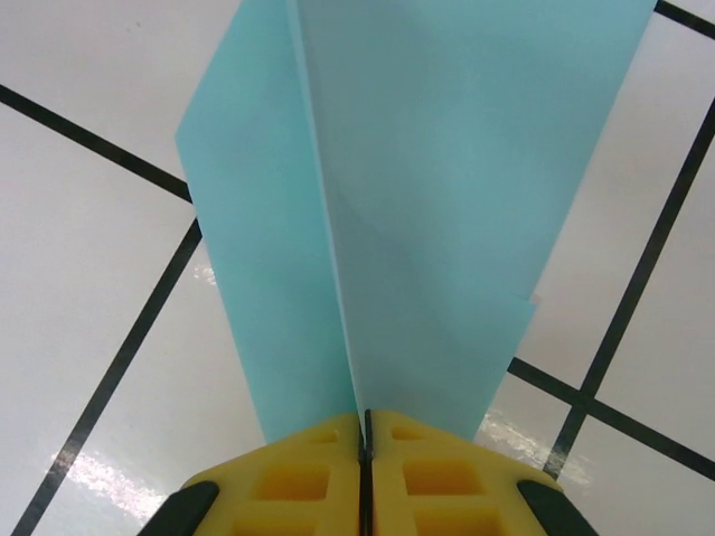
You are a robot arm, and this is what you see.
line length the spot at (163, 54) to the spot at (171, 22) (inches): 0.3
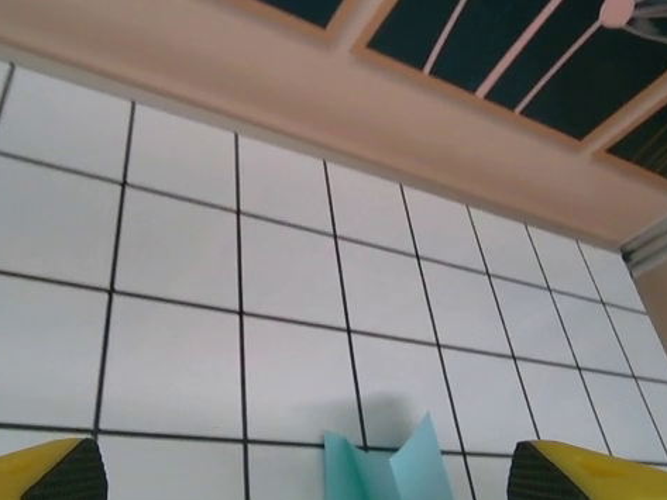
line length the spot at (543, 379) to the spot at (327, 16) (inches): 16.3
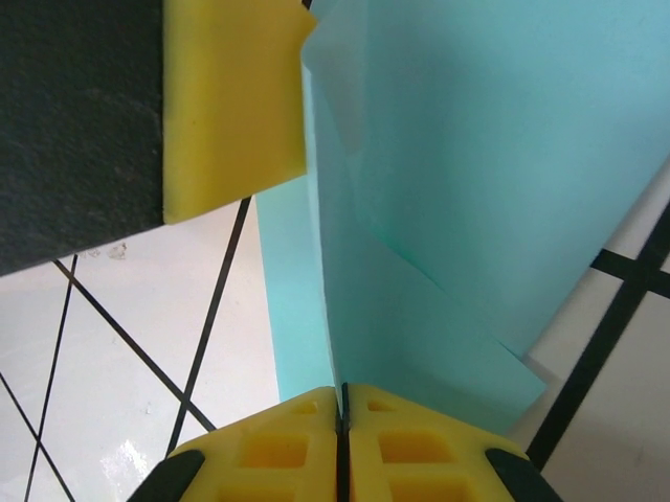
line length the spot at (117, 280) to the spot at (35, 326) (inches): 3.7
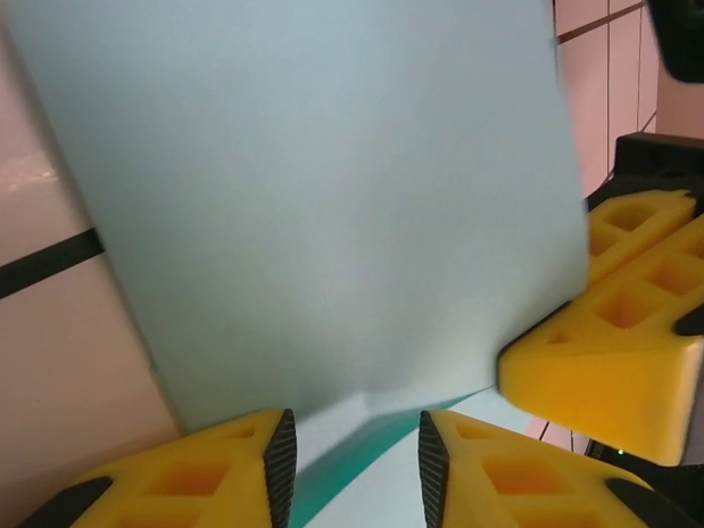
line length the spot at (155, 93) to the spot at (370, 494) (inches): 4.4
